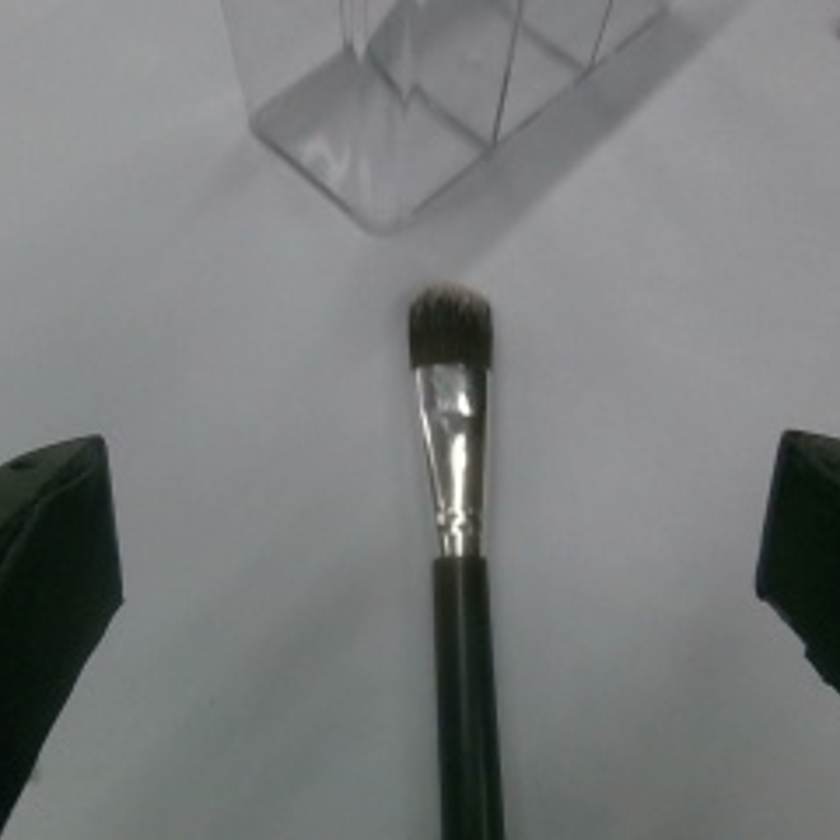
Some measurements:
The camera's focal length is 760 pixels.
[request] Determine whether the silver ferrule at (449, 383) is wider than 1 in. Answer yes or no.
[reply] No.
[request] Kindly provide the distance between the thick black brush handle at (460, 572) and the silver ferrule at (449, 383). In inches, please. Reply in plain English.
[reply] The distance separating the thick black brush handle at (460, 572) and the silver ferrule at (449, 383) is roughly 2 in.
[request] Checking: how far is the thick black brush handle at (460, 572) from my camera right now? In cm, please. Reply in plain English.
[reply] From the viewpoint of this photo, the thick black brush handle at (460, 572) is 16 cm away.
